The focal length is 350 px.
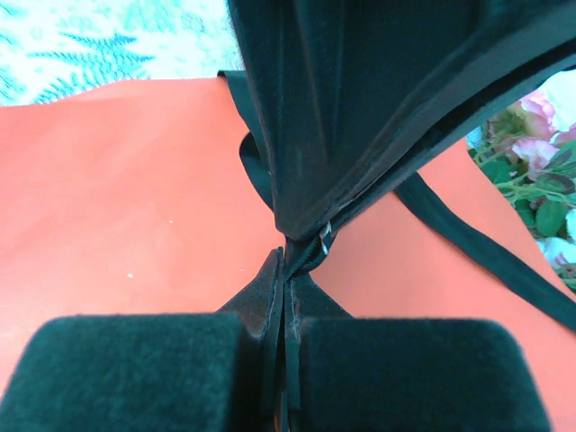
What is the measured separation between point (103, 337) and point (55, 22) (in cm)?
28.8

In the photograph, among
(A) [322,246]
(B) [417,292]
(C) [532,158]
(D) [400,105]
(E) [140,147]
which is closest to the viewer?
(D) [400,105]

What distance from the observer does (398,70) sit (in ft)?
0.213

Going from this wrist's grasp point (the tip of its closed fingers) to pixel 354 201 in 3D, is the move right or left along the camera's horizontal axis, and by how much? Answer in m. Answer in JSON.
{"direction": "right", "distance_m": 0.020}

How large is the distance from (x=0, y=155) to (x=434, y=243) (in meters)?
0.234

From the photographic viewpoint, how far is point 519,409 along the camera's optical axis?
0.097 feet

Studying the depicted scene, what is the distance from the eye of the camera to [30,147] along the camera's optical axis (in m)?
0.160

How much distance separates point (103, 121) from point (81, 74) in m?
0.086

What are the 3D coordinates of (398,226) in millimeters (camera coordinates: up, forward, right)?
(-7, 221, 68)

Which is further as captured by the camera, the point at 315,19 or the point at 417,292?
the point at 417,292

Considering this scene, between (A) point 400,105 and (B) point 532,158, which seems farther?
(B) point 532,158

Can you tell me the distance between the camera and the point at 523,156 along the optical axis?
0.315 metres

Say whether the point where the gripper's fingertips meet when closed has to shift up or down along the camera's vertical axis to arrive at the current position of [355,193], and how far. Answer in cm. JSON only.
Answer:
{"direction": "up", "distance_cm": 2.5}

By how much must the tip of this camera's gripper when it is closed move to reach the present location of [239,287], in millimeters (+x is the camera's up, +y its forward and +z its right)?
(-17, 28, -23)

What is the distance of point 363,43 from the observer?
7.1 cm

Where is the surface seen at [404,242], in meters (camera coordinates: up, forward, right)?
(-0.017, 0.218, 0.071)

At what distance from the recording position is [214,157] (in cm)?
19.1

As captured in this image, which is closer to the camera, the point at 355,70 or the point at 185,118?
the point at 355,70

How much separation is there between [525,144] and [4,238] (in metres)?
0.388

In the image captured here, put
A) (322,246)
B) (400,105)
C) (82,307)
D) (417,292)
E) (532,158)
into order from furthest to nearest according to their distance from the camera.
(532,158)
(417,292)
(82,307)
(322,246)
(400,105)

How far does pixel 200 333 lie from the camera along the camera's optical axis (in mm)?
34

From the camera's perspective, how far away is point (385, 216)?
22.2cm

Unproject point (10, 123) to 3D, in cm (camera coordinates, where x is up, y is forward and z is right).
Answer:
(4.2, 16.1, -12.8)

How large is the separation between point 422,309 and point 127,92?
0.204 meters

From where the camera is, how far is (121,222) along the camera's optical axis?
0.548 ft

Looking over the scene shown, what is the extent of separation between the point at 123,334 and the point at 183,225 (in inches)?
5.84

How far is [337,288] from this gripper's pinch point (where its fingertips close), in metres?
0.057
